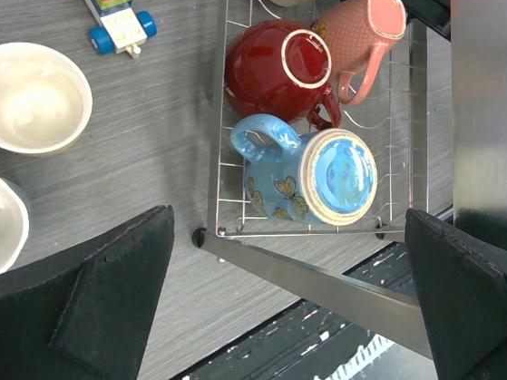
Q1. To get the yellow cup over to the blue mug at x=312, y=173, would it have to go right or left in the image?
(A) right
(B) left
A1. A

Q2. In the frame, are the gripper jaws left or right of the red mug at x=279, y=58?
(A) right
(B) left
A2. A

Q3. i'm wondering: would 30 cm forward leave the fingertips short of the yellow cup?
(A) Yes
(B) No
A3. B

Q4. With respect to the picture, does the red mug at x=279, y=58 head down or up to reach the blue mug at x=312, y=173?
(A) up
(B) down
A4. B

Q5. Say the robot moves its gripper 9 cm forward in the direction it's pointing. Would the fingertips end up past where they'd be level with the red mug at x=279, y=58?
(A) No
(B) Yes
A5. A

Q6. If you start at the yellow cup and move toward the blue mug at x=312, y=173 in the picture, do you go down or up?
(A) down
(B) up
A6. A

